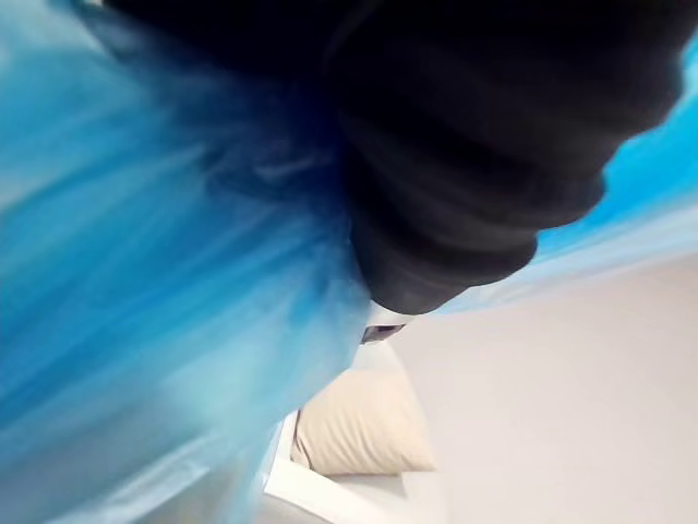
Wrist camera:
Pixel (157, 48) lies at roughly 6.8 cm from the camera.
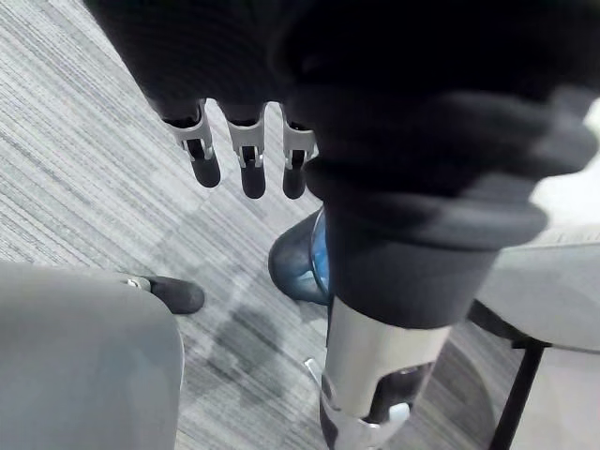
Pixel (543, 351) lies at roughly 91.8 cm from the camera.
